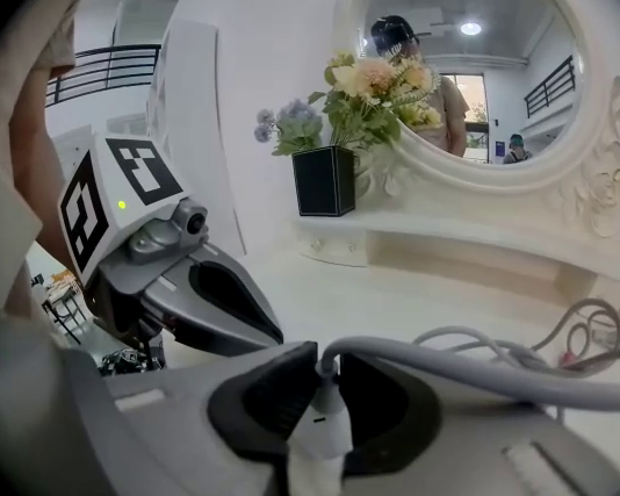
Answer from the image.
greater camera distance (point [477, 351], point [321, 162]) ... point [321, 162]
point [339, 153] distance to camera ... 274 mm
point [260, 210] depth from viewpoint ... 739 mm
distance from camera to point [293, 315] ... 227 mm
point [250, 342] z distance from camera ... 114 mm
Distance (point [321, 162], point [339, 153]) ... 34 mm
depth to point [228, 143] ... 763 mm
